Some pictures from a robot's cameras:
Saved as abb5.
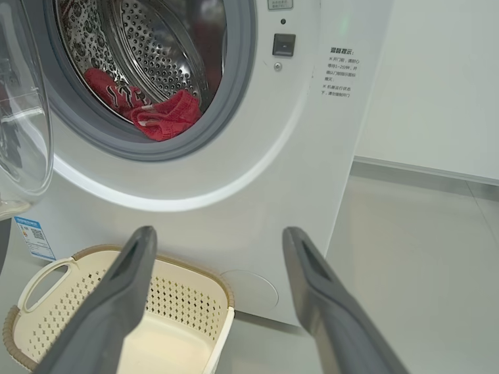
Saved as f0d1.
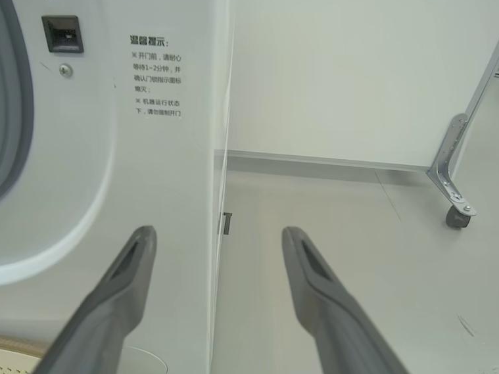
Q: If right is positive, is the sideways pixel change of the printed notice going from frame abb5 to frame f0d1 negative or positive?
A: Negative.
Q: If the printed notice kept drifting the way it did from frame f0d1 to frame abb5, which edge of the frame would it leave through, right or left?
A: Right.
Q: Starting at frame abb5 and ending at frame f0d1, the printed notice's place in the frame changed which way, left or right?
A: Left.
